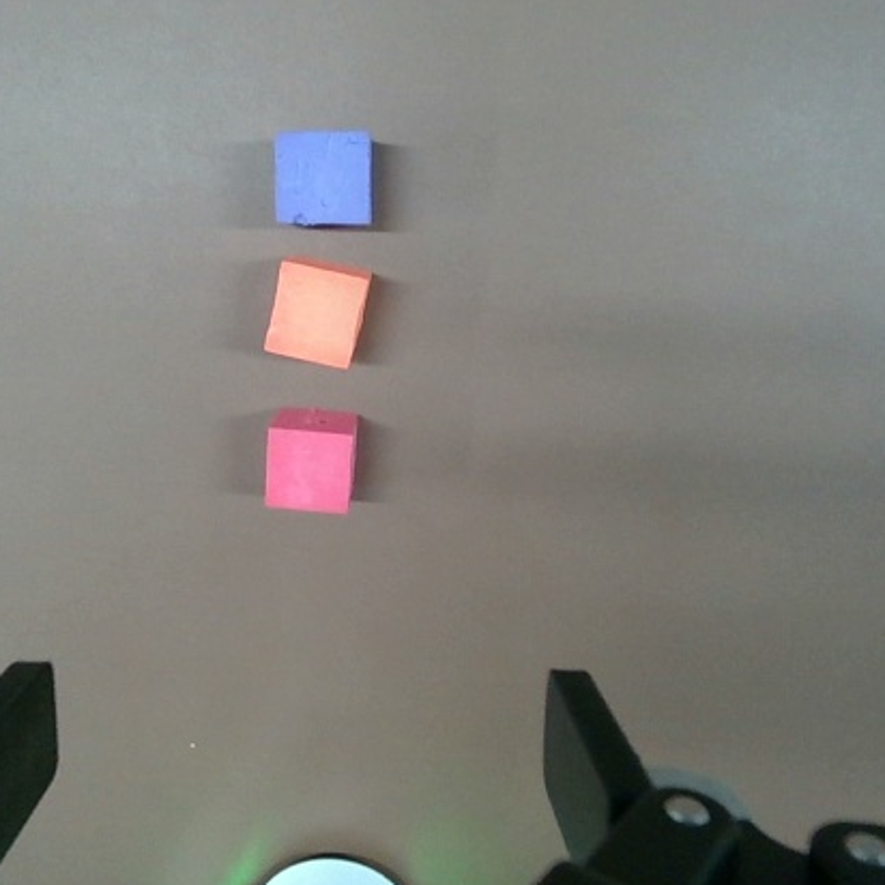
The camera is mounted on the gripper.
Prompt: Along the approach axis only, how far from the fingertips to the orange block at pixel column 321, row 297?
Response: 40.9 centimeters along the approach axis.

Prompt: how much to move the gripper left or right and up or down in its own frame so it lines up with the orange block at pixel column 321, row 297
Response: The gripper should go 1.3 centimeters to the left and 9.8 centimeters up.

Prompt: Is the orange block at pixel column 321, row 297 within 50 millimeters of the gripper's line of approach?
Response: no

